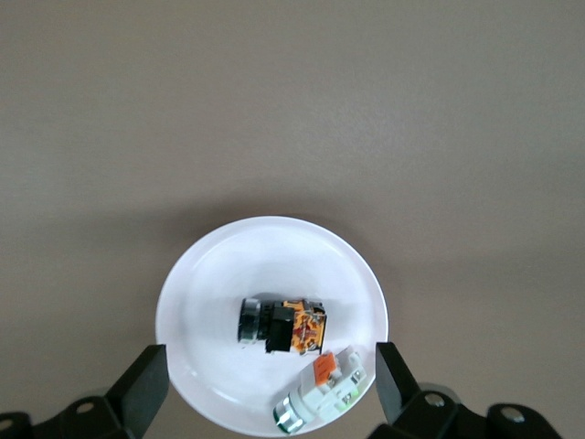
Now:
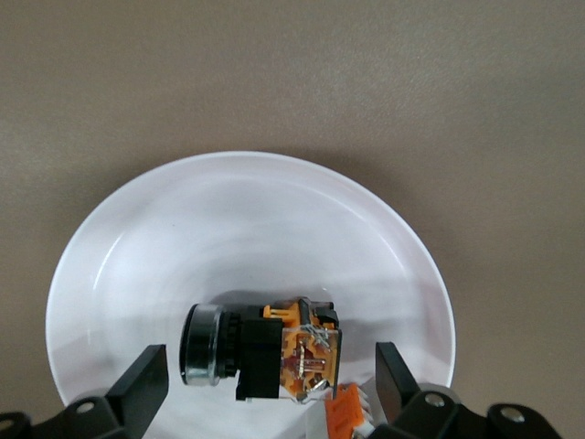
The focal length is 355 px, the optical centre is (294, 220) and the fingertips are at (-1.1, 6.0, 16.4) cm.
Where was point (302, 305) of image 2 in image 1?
[304, 303]
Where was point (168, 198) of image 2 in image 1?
[233, 237]
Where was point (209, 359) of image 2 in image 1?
[254, 328]
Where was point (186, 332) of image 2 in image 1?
[242, 312]
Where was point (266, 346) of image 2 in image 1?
[285, 322]
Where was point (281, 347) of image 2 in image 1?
[293, 323]
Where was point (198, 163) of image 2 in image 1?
[252, 221]
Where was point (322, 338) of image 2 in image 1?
[316, 319]
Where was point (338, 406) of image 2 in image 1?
[321, 364]
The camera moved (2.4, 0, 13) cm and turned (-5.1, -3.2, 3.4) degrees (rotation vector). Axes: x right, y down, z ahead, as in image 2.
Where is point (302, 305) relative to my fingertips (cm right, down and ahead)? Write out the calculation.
Same point in image 1: (304, 303)
Lens distortion: small
Corrected for the turn = (304, 303) rotated by (5.1, 3.2, -3.4) degrees = (327, 269)
Shift in y = 269 - 305 = -36 px
Pixels from centre = 269 - 220 = 49 px
Depth = (focal length × move down - pixels from centre × move ahead) / shift = (355 × 0 - 49 × 13) / (-36) = (0 - 637) / (-36) = -637 / (-36) = 17.7 cm
Right of the camera = (x - centre x) × depth / focal length = (302 - 294) × 17.7 / 355 = 0.4 cm
Down from the camera = (y - centre y) × depth / focal length = (305 - 220) × 17.7 / 355 = 4.2 cm
Offset = (right, down, depth) - fingertips = (0.4, 4.2, 17.7) - (-1.1, 6.0, 16.4) = (1.5, -1.8, 1.3) cm
Between the fingers? maybe
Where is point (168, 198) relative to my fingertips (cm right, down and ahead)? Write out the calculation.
Same point in image 1: (233, 237)
Lens distortion: small
Corrected for the turn = (233, 237) rotated by (5.1, 3.2, -3.4) degrees = (253, 208)
Shift in x = 253 - 168 = 85 px
Pixels from centre = 253 - 294 = -41 px
Depth = (focal length × move right - pixels from centre × move ahead) / shift = (355 × 2.4 - (-41) × 13) / 85 = (852 - (-533)) / 85 = 1385 / 85 = 16.3 cm
Right of the camera = (x - centre x) × depth / focal length = (168 - 294) × 16.3 / 355 = -5.8 cm
Down from the camera = (y - centre y) × depth / focal length = (198 - 220) × 16.3 / 355 = -1.0 cm
Offset = (right, down, depth) - fingertips = (-5.8, -1.0, 16.3) - (-1.1, 6.0, 16.4) = (-4.7, -7.0, -0.1) cm
Between the fingers? no
